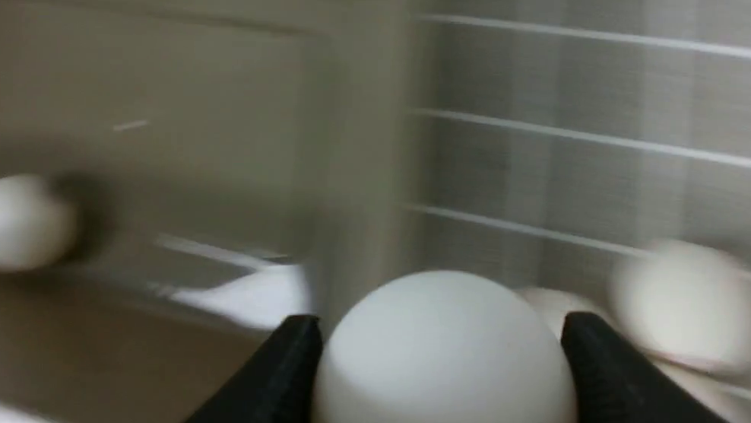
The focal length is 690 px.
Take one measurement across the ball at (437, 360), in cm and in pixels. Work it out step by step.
True span ≈ 3.5 cm
Edges: (321, 360), (565, 360)
Span in pixels = 565 − 321 = 244 px
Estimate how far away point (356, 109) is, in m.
0.289
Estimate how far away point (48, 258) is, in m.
0.291
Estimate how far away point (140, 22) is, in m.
0.316
